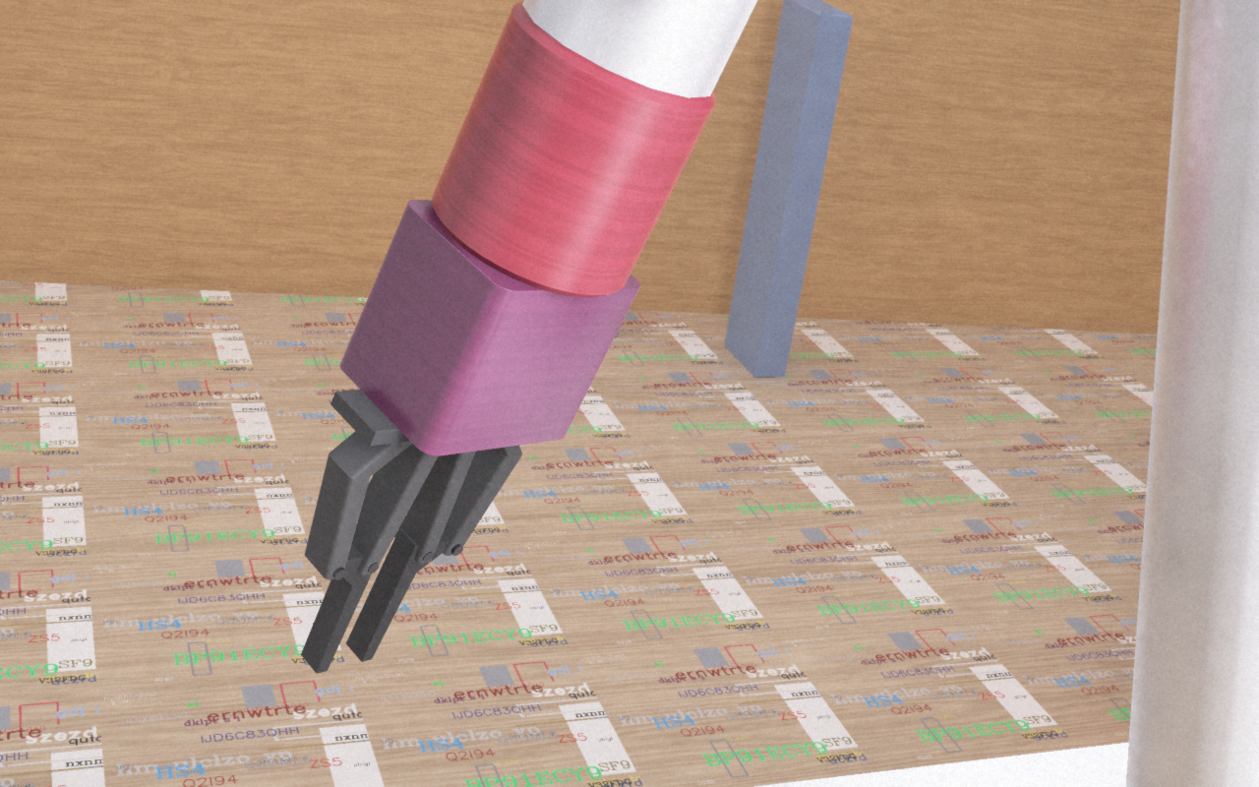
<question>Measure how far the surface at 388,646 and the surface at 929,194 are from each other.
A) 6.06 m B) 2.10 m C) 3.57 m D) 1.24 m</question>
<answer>B</answer>
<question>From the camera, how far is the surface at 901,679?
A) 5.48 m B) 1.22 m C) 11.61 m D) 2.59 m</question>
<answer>D</answer>
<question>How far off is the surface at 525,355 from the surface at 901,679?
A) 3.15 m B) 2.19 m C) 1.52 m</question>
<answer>B</answer>
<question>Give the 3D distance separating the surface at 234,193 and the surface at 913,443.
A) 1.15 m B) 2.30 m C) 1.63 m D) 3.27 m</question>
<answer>C</answer>
